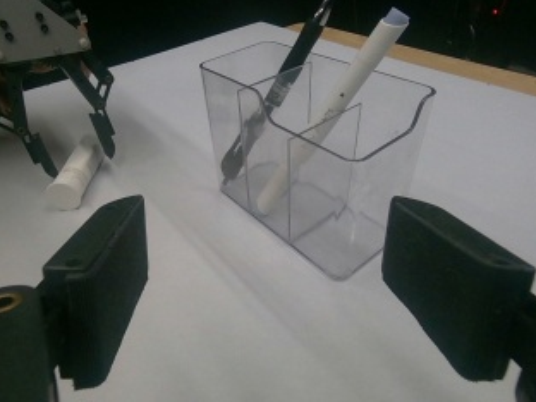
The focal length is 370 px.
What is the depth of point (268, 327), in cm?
20.4
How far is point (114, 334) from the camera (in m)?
0.073
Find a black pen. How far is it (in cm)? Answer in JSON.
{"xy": [231, 165], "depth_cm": 26.3}
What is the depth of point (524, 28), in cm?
167.5
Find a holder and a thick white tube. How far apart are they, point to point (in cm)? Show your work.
Holder: at (327, 217), depth ≈ 20.0 cm
Thick white tube: at (66, 189), depth ≈ 29.1 cm
Gap in the image plane ≈ 17.9 cm
Depth gap = 29.1 − 20.0 = 9.1 cm
Distance = √(gap in the image plane² + depth gap²) = √(17.9² + 9.1²) = 20.1 cm
